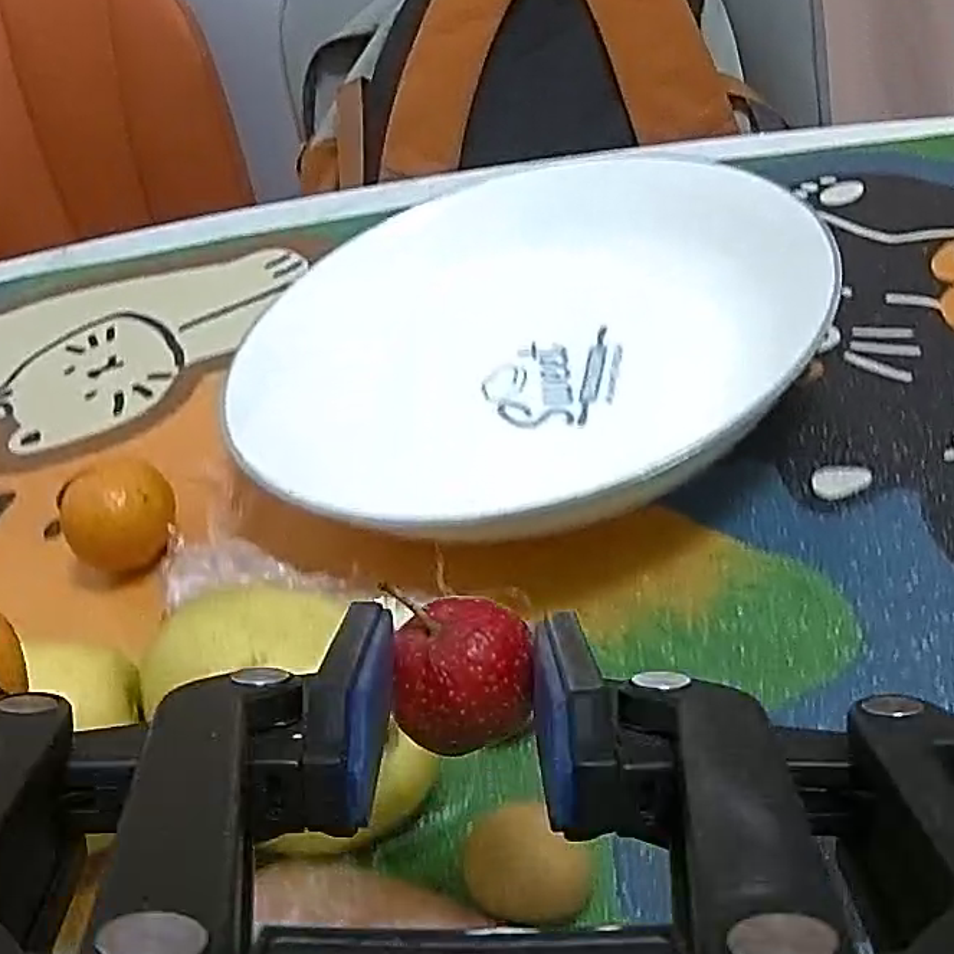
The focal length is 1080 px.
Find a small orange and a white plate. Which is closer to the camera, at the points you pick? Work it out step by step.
Small orange: at (117, 514), depth ≈ 34.5 cm
White plate: at (534, 366), depth ≈ 38.4 cm
Compare the depths: 34.5 < 38.4
Closer: small orange
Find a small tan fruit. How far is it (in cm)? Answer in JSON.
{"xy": [525, 858], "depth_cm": 20.9}
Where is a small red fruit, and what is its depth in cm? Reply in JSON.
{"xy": [459, 671], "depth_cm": 12.4}
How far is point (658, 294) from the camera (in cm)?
39.2
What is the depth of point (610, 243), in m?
0.415
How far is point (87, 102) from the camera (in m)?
1.135
